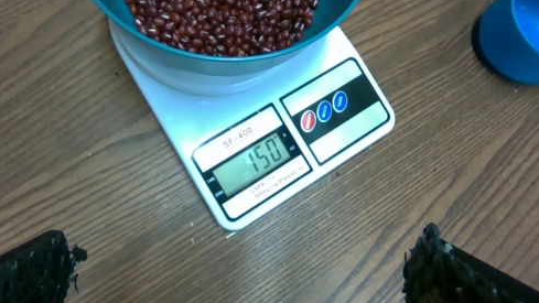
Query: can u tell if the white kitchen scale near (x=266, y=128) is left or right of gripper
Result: Right!
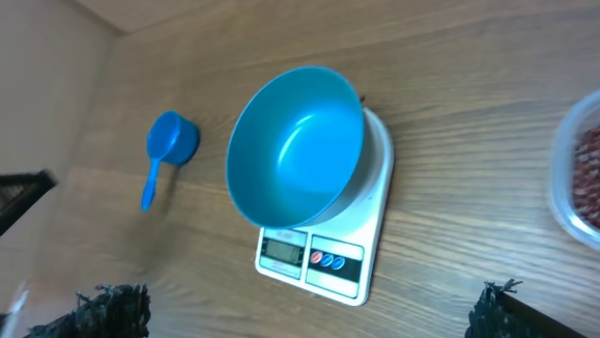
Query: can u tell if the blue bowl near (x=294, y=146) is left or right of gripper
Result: Left!
